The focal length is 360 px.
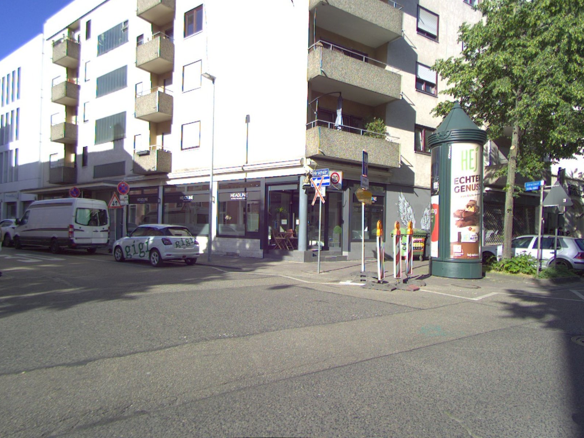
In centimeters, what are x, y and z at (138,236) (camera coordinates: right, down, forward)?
(-575, 62, 1314)

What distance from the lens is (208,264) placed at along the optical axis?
1347 centimetres

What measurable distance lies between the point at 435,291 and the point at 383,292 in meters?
1.42

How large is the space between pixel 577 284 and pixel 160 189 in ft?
59.7

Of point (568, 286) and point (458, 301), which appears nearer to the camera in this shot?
point (458, 301)

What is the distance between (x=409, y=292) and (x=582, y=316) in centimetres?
305

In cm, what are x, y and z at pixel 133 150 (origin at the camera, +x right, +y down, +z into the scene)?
(-954, -394, 2121)

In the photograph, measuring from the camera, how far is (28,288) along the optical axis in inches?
300

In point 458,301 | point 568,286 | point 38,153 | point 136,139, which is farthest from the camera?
point 38,153

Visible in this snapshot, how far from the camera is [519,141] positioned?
15169 mm

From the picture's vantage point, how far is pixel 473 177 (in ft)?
37.3

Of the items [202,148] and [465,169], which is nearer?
[465,169]

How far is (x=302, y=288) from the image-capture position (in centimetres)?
866

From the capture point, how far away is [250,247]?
15.8 metres

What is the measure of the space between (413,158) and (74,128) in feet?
74.5

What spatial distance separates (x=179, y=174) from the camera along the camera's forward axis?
1841cm

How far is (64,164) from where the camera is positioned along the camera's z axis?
86.0 ft

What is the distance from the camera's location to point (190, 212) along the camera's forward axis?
22088 mm

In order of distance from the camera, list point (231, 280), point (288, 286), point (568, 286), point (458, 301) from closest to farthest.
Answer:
point (458, 301), point (288, 286), point (231, 280), point (568, 286)

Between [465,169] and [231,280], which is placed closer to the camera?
[231,280]

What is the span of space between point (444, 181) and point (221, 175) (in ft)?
32.4

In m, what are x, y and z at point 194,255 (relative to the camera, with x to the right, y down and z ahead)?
(-3.68, 1.32, 13.36)

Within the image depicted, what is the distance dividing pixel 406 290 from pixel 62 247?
16177 mm
